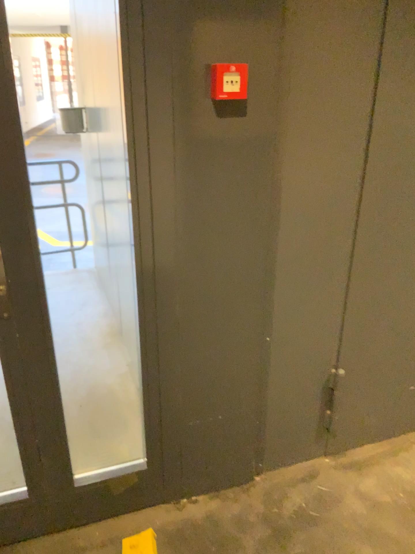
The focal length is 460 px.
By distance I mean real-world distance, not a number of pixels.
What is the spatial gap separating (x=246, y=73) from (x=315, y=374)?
3.74 ft

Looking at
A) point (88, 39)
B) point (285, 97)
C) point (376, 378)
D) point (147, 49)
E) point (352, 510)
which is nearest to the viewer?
point (147, 49)

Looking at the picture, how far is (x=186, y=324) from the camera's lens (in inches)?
59.4

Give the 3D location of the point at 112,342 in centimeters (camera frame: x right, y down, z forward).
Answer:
(-58, 43, 284)

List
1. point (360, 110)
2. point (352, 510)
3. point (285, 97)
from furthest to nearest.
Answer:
1. point (352, 510)
2. point (360, 110)
3. point (285, 97)

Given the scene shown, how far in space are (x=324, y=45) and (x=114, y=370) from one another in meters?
1.93

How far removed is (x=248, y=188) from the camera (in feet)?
4.59

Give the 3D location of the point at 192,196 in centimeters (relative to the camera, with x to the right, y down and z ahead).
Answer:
(-4, -22, 135)

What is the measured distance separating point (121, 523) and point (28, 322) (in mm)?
876

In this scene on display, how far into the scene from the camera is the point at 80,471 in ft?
6.29

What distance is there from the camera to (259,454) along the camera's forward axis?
188cm

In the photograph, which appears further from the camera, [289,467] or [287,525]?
[289,467]

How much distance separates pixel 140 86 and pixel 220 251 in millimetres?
529

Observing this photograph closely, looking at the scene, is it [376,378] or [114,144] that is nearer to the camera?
[376,378]

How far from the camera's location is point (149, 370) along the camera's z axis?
1527 mm

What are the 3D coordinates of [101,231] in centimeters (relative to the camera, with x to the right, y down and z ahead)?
(-83, -31, 364)

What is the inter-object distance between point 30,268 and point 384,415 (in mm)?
1628

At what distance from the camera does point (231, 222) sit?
1422 millimetres

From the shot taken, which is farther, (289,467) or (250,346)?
(289,467)

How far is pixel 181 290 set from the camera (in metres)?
1.46

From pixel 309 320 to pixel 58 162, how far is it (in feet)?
8.13

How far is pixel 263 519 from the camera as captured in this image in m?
1.72

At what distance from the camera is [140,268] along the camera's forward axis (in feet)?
4.58
